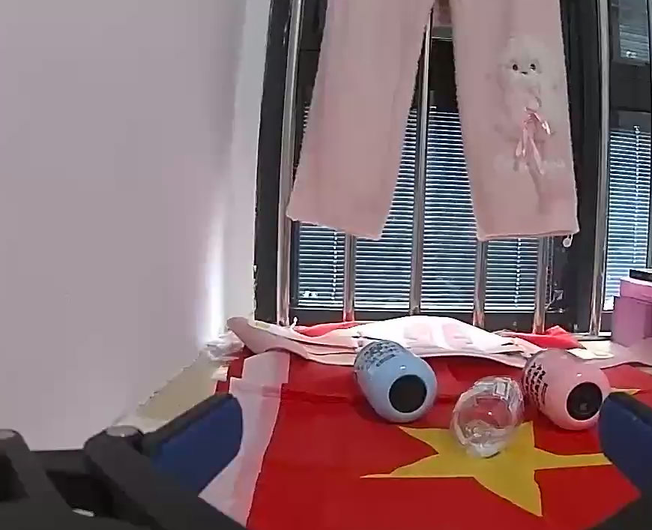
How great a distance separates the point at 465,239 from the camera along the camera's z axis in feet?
3.63

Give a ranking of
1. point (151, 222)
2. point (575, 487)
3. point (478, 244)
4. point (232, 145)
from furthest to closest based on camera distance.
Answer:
point (232, 145)
point (478, 244)
point (151, 222)
point (575, 487)

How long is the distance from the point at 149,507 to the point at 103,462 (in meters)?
0.02

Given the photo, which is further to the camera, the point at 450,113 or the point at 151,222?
the point at 450,113

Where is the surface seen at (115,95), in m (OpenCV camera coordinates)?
(-0.237, -0.182, 0.567)

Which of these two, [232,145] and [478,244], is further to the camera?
[232,145]

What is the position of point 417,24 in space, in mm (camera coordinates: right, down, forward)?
(159, -456, 982)

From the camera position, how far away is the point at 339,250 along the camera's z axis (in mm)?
1184

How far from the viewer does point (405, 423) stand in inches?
24.28

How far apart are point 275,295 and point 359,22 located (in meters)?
0.57

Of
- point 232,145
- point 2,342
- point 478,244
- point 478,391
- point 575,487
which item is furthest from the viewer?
point 232,145

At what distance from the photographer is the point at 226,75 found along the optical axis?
106.4 centimetres

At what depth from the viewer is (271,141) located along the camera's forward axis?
1138mm

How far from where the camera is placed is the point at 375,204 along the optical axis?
979 mm

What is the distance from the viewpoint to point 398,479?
46.5cm

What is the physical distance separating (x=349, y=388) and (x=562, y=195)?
567 mm

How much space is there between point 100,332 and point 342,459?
28.6 centimetres

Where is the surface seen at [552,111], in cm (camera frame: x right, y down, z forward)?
(41.1, -28.7, 94.5)

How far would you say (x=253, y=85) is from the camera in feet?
3.80

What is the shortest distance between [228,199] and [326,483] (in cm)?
79.6

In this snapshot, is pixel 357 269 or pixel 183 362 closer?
pixel 183 362

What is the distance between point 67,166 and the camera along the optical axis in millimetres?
478

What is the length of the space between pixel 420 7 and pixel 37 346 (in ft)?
2.91
